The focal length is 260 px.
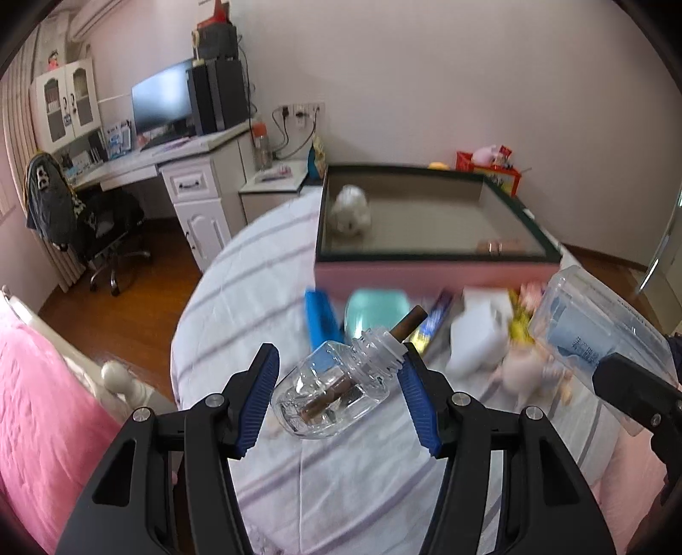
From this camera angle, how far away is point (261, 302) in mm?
256

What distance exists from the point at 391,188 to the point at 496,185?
7.09 inches

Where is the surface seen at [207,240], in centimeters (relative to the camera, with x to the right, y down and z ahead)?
(-63.1, -20.2, 118.5)

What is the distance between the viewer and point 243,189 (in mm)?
1161

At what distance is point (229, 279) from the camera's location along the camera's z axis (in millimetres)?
282

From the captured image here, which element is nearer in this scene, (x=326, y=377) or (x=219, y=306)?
(x=326, y=377)

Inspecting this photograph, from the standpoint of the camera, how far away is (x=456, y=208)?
1.284 feet

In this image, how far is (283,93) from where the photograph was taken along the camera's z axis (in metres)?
1.123

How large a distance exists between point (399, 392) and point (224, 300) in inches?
7.59

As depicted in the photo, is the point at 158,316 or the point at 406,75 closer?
the point at 406,75

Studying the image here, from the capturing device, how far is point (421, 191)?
41.1cm

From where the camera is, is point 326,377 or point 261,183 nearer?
point 326,377

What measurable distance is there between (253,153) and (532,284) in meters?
1.371

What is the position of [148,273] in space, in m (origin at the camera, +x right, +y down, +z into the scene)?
(-1.211, -0.047, 1.398)

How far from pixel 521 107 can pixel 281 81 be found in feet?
4.342

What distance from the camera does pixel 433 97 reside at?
1.040 m

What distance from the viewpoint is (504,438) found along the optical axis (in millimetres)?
59

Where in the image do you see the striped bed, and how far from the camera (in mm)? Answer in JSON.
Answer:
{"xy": [238, 308], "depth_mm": 250}
